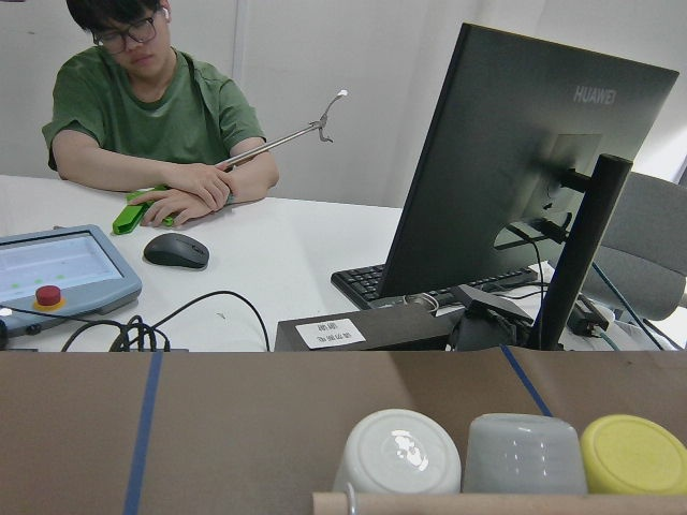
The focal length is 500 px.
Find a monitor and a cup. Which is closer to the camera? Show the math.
Monitor: pixel (530, 109), depth ≈ 56.5 cm
Cup: pixel (397, 451), depth ≈ 24.1 cm
Compare the depths: 24.1 < 56.5
Closer to the camera: cup
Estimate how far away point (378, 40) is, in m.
2.237
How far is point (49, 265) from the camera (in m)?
0.725
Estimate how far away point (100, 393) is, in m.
0.441
